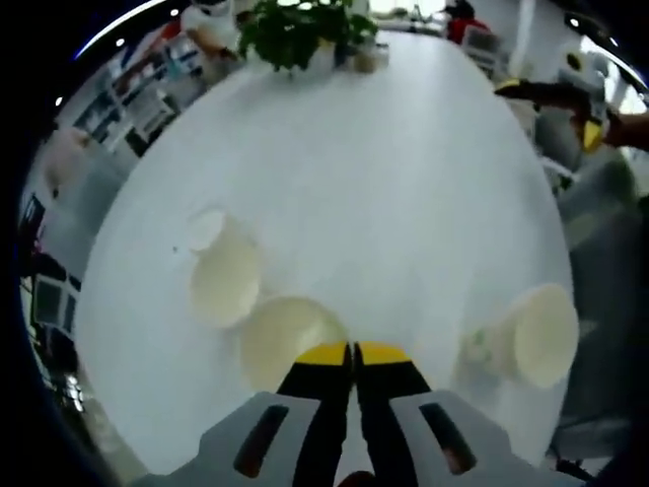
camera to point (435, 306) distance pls 20.6 cm.
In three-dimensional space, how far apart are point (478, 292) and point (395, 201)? 14.9 cm.
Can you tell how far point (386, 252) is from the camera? 23.6 cm.
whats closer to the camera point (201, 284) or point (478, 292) Point (201, 284).
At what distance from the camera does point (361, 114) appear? 36.2 cm.
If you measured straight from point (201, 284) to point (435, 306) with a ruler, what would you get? 22.3 cm.
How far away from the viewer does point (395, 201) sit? 26.4 cm.
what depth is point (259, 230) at 26.4 cm.
